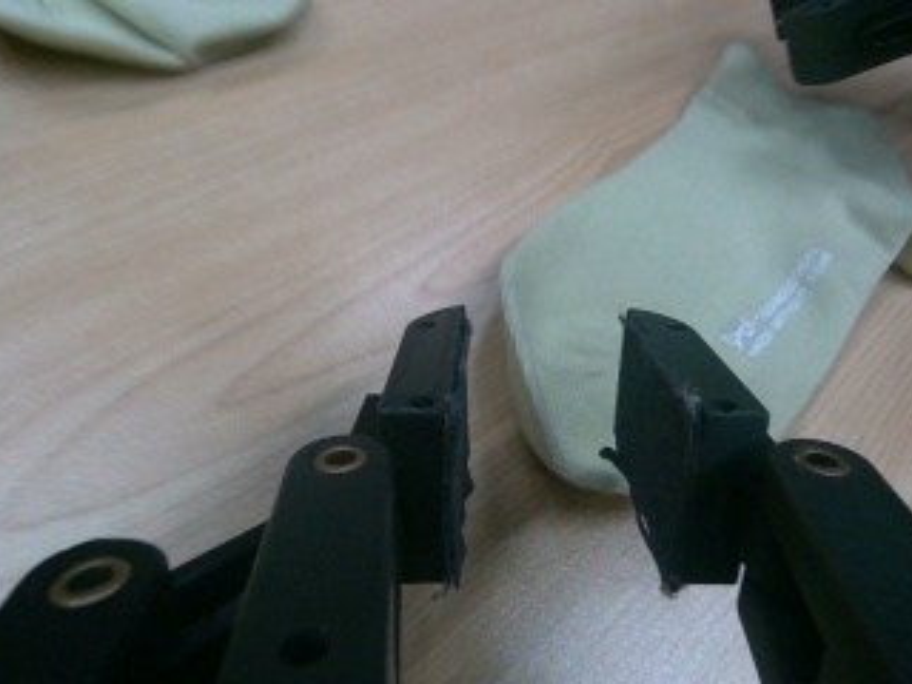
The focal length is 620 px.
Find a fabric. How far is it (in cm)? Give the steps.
Location: (742, 235)
Endpoints: (607, 180), (809, 398)
Span in the image = √((809 - 607)² + (398 - 180)²) = 297 px
Real span ≈ 7.8 cm
Distance = focal length · real span / span in the image = 620 · 7.8 / 297 = 16.3 cm
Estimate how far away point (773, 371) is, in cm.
14.9
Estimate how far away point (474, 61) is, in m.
0.19
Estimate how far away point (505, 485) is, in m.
0.12
